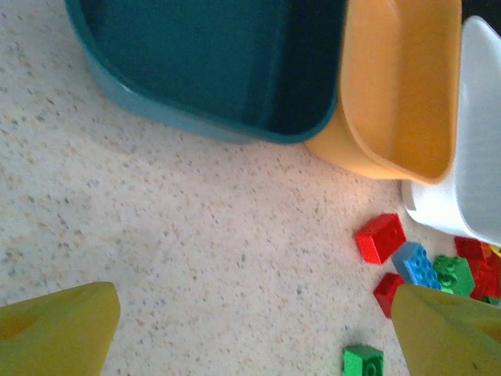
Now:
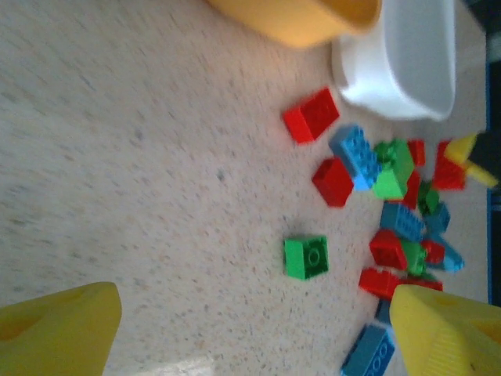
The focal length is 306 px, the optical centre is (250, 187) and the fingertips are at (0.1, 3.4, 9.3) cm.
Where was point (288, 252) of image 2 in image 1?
[346, 361]
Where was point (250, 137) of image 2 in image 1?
[325, 255]
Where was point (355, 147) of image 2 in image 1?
[417, 267]
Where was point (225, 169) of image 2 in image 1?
[303, 284]
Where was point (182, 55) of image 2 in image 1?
[282, 190]
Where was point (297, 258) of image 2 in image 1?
[355, 368]
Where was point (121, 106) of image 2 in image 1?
[234, 235]
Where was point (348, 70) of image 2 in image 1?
[417, 200]
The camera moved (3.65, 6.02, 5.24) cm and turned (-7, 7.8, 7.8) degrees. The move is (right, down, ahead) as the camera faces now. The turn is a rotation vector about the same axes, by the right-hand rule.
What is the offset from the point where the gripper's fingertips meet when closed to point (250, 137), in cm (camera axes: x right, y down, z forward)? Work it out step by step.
Match in image 1: (325, 255)
Lens distortion: small
Without the rotation = (325, 255) rotated by (7, -7.8, -7.8) degrees = (287, 208)
Disparity in y = 208 - 137 = 71 px
Pixels from centre = 208 - 187 = 21 px
Depth = (focal length * move down - pixels from centre * move ahead) / disparity = (306 * 6.02 - 21 * 5.24) / 71 = (1842.12 - 110.04) / 71 = 1732.08 / 71 = 24.4 cm
Right of the camera = (x - centre x) * depth / focal length = (250 - 250) * 24.4 / 306 = 0.0 cm
Down from the camera = (y - centre y) * depth / focal length = (137 - 187) * 24.4 / 306 = -4.0 cm
Offset = (right, down, depth) - fingertips = (0.0, -4.0, 24.4) - (0.1, 3.4, 9.3) = (-0.1, -7.4, 15.1) cm
Between the fingers? no
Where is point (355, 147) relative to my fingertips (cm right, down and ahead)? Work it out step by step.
Match in image 1: (417, 267)
Lens distortion: small
Without the rotation = (417, 267) rotated by (7, -7.8, -7.8) degrees = (370, 206)
Disparity in y = 206 - 147 = 59 px
Pixels from centre = 206 - 187 = 19 px
Depth = (focal length * move down - pixels from centre * move ahead) / disparity = (306 * 6.02 - 19 * 5.24) / 59 = (1842.12 - 99.56) / 59 = 1742.56 / 59 = 29.5 cm
Right of the camera = (x - centre x) * depth / focal length = (355 - 250) * 29.5 / 306 = 10.1 cm
Down from the camera = (y - centre y) * depth / focal length = (147 - 187) * 29.5 / 306 = -3.9 cm
Offset = (right, down, depth) - fingertips = (10.1, -3.9, 29.5) - (0.1, 3.4, 9.3) = (10.0, -7.3, 20.2) cm
Between the fingers? no
